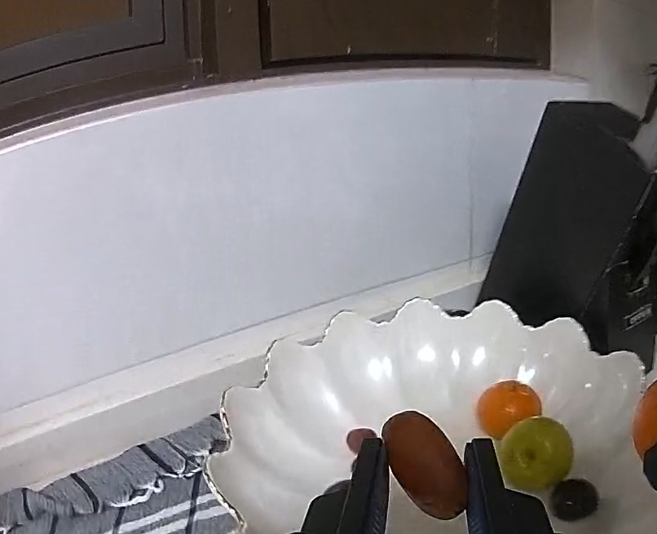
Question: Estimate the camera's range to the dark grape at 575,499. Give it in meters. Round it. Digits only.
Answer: 0.24

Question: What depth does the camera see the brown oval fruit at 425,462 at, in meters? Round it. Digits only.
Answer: 0.11

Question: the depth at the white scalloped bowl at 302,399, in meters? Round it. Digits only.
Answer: 0.35

